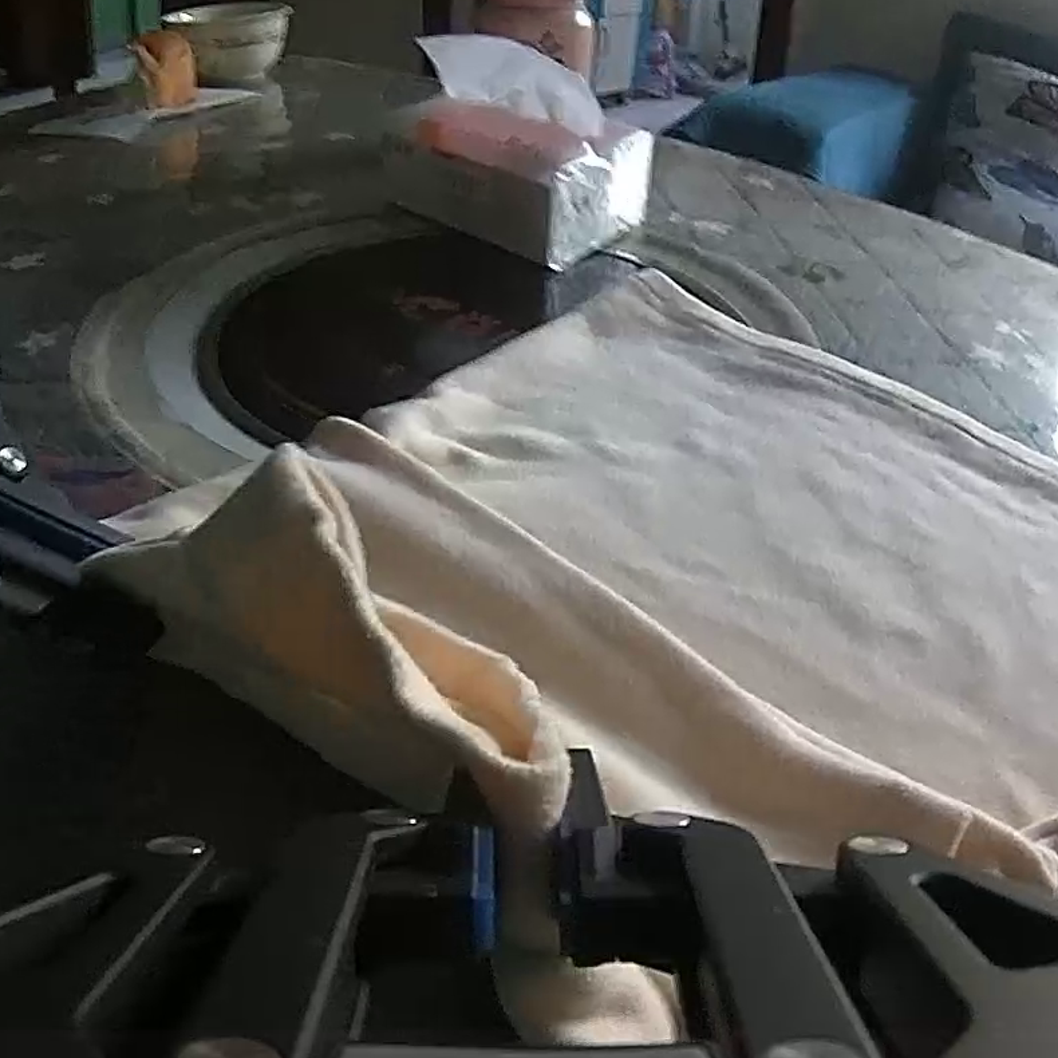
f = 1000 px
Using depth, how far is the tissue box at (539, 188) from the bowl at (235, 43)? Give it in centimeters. 49
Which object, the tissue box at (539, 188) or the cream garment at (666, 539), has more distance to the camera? tissue box
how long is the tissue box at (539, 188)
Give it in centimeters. 13
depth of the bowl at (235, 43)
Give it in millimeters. 768
